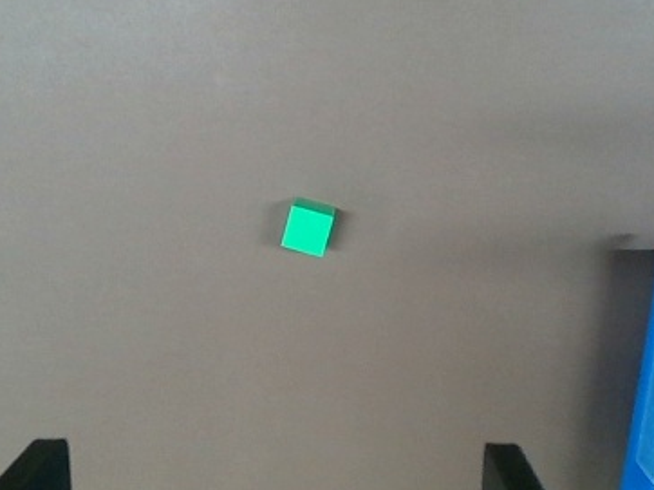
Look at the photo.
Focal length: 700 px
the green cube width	36 mm
